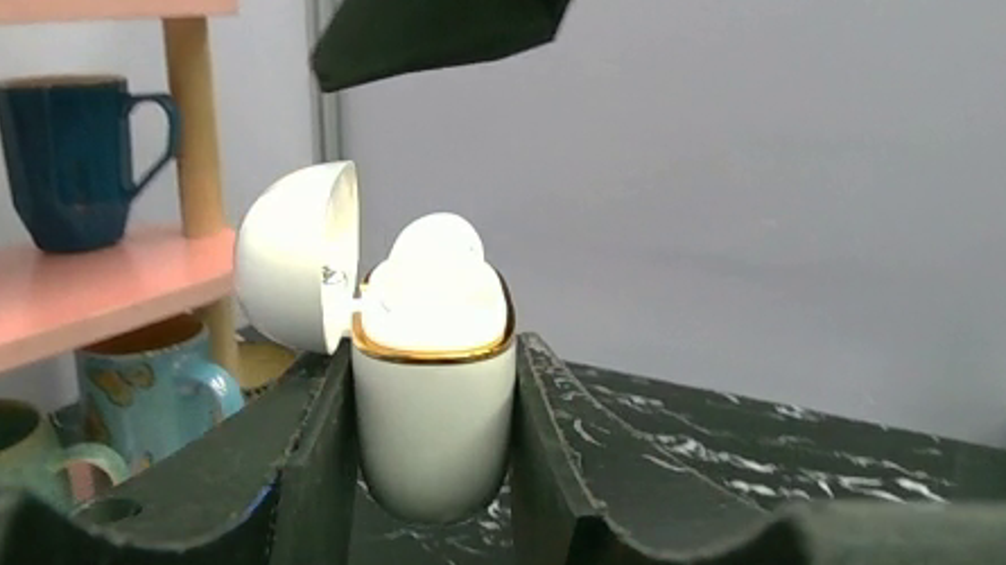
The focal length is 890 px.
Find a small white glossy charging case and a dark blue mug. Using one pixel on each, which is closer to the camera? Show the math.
Small white glossy charging case: at (430, 317), depth: about 11.5 cm
Dark blue mug: at (64, 120), depth: about 54.6 cm
Depths: 11.5 < 54.6
Closer: small white glossy charging case
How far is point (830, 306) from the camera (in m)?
0.81
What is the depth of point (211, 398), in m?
0.55
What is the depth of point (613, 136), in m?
0.88
